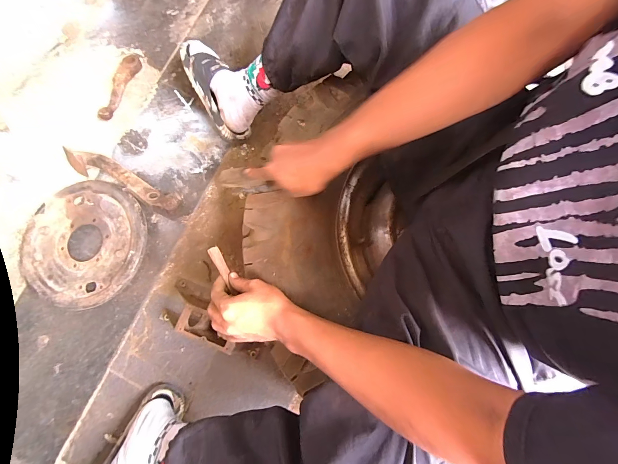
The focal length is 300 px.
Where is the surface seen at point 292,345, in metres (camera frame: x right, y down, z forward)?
(-0.021, 0.144, 0.380)

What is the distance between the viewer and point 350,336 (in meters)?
0.347

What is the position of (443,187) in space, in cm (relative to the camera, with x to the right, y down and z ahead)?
(18.2, -6.0, 40.3)

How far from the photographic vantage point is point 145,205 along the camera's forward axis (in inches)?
27.17

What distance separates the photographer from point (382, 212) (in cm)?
57.0

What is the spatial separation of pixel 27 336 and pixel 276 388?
0.557 metres

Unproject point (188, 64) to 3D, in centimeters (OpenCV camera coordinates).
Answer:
(-28.2, -39.4, 70.5)

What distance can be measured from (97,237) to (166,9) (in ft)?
2.235

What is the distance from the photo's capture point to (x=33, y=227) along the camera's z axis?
0.689 metres

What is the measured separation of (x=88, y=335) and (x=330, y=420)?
0.592 meters

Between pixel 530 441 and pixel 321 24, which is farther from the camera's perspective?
pixel 321 24

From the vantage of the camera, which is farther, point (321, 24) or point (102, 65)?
point (102, 65)

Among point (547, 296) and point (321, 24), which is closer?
point (547, 296)

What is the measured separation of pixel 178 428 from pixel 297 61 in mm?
675

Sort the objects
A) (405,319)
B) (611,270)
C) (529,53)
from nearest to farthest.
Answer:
(611,270)
(529,53)
(405,319)

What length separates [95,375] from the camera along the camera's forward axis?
25.21 inches

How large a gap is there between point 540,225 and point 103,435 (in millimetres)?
828

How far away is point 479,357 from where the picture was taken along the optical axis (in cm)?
34.1

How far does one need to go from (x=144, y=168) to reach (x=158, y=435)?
589 millimetres

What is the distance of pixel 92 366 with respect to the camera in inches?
25.38

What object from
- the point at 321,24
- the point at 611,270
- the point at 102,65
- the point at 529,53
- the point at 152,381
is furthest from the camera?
the point at 102,65

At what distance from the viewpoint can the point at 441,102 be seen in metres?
0.325

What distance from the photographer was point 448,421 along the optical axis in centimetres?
26.0
